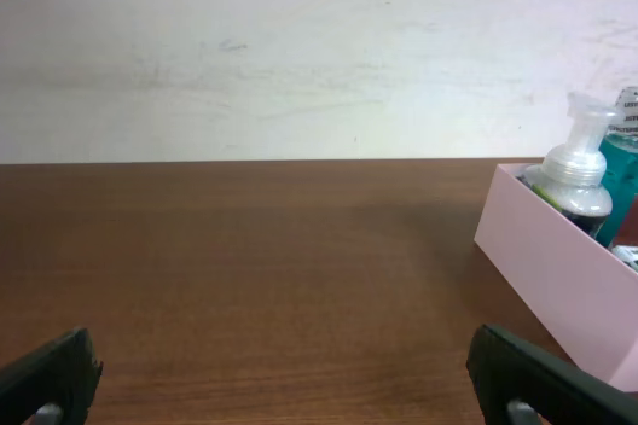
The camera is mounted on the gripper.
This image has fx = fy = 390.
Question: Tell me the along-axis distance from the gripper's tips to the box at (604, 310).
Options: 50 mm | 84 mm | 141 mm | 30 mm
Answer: 141 mm

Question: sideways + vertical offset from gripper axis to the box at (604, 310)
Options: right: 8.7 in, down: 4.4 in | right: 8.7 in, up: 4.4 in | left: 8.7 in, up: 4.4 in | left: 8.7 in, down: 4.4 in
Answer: right: 8.7 in, down: 4.4 in

